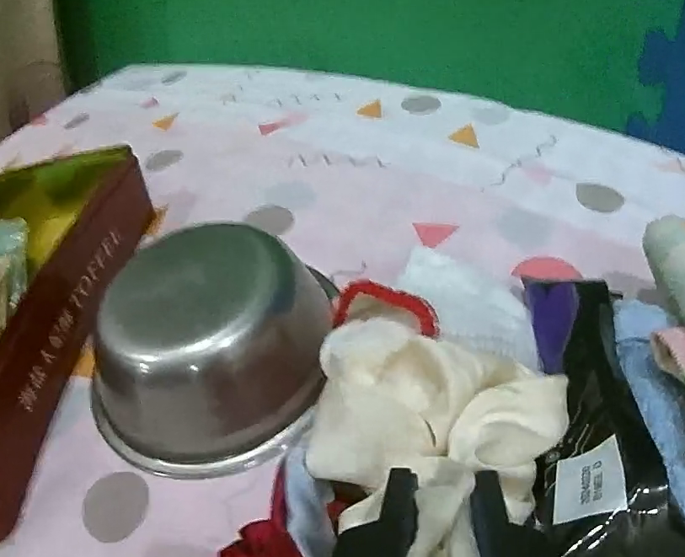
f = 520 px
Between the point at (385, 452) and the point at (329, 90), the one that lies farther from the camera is the point at (329, 90).
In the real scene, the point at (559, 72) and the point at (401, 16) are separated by 144 mm, point to point.
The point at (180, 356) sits 182 mm from the camera.
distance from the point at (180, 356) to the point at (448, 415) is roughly 101 mm
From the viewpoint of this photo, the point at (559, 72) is 363 mm away.
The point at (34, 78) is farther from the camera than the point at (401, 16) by 216 mm.
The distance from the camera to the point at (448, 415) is 133 mm.
